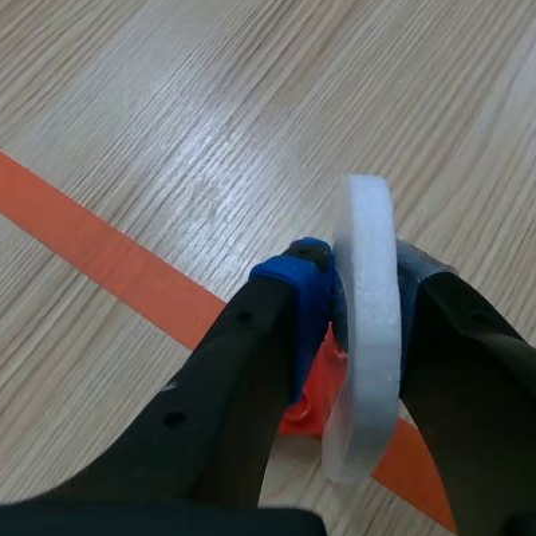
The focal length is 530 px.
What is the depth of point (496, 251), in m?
0.18
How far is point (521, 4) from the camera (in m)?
0.22
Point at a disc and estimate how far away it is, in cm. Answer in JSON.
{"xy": [366, 326], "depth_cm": 11.1}
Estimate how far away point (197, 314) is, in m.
0.18
